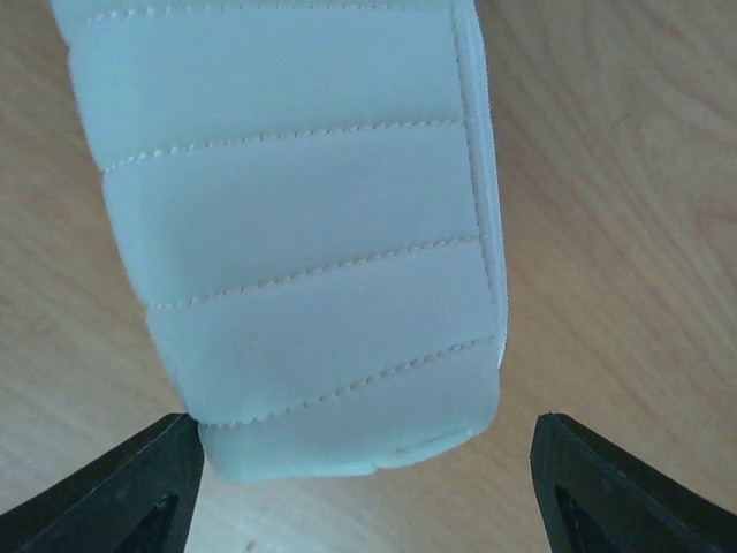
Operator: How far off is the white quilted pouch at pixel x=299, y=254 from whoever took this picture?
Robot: 84 millimeters
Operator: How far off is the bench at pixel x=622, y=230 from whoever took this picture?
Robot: 150 millimeters
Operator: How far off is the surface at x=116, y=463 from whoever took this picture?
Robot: 71 millimeters
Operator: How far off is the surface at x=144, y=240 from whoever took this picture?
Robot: 79 millimeters
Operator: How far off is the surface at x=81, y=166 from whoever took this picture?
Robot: 120 millimeters
